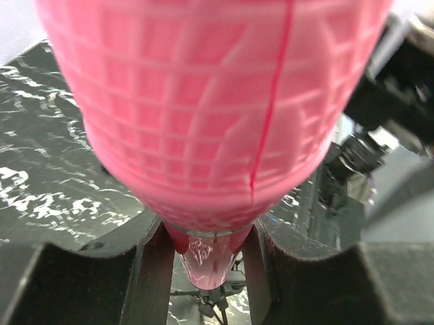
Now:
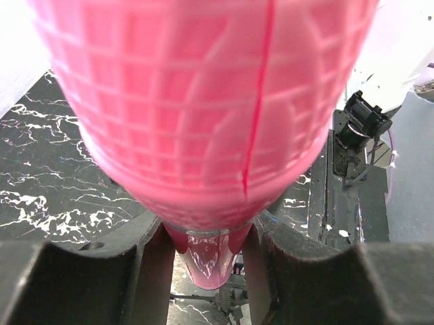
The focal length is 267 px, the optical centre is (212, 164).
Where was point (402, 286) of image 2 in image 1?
on the gripper
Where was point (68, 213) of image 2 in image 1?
[49, 195]
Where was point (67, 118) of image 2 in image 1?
[62, 93]
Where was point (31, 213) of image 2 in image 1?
[8, 188]
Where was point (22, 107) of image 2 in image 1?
[13, 70]
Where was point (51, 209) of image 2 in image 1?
[32, 188]
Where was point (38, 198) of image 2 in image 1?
[17, 173]
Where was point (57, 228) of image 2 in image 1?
[35, 210]
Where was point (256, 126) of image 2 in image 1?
moved
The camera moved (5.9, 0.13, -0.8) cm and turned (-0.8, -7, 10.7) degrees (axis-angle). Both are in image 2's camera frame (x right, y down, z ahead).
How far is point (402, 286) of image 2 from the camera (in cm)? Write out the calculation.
In image 1: it moves with the camera, so can't triangulate
Depth by eye ≈ 5.0 cm
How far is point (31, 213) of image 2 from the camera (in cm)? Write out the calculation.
In image 1: (8, 188)
Lens distortion: small
Corrected for the turn = (8, 188) rotated by (0.8, 7, -10.7) degrees = (62, 214)
Disparity in x = 62 - 31 = 31 px
Pixels from centre = 62 - 212 = -150 px
Depth = (focal length × move right - pixels from centre × move ahead) / disparity = (267 × 5.9 - (-150) × (-0.8)) / 31 = (1575.3 - 120) / 31 = 1455.3 / 31 = 46.9 cm
